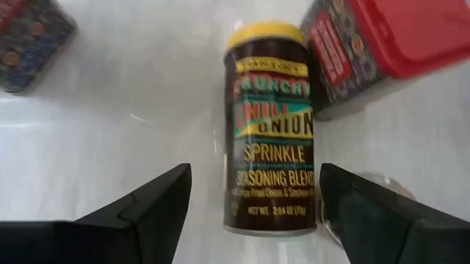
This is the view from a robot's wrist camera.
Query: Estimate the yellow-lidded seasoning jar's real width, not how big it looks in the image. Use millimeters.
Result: That'd be about 44 mm.
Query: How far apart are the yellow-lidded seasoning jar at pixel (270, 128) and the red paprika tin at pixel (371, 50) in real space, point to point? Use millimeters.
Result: 53 mm or so.
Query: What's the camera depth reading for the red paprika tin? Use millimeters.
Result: About 97 mm from the camera.
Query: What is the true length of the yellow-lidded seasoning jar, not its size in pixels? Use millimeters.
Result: I make the yellow-lidded seasoning jar about 103 mm.
